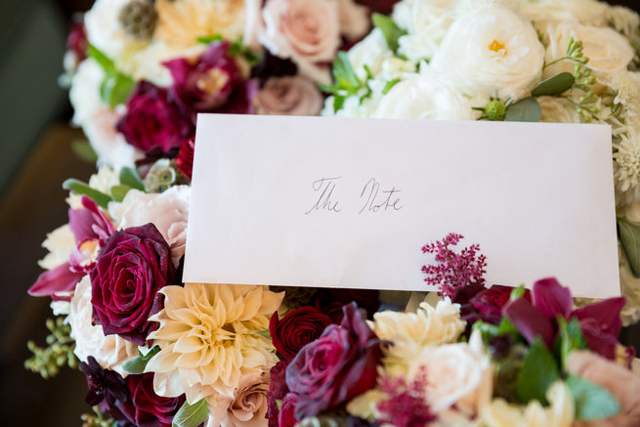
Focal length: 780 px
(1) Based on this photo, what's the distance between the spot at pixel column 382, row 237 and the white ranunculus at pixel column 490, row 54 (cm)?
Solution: 13.0 centimetres.
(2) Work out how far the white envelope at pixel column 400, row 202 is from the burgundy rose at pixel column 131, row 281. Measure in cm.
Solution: 16.3 centimetres.
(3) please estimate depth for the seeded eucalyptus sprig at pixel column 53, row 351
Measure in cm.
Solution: 54.9 centimetres.
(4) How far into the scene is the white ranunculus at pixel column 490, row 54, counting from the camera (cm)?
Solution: 47.3 centimetres.
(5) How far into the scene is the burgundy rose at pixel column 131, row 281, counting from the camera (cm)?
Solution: 45.6 centimetres.
